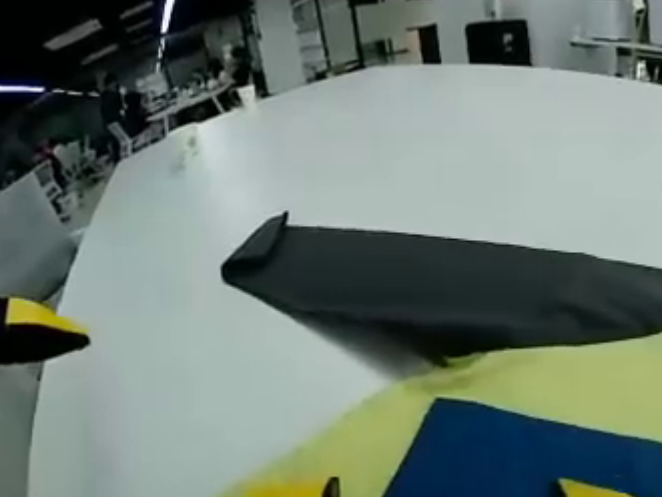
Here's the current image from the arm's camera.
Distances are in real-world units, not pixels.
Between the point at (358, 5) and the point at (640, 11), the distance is 15.6 ft.
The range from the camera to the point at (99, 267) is 1.6 ft.
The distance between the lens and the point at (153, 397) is 0.8 ft.
